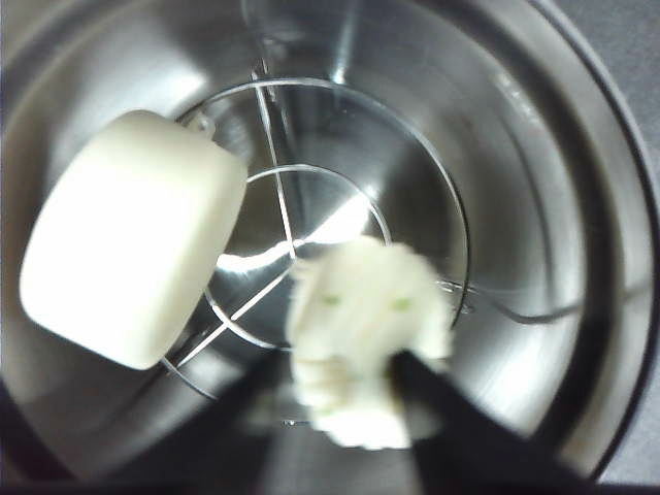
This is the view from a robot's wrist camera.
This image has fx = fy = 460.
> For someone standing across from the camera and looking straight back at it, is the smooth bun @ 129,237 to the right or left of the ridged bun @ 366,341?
Right.
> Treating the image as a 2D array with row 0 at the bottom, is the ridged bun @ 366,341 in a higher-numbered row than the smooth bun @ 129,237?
No.
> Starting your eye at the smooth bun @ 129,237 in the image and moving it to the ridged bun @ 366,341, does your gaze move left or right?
Right.
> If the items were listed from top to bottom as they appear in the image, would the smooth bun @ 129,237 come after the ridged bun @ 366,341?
No.
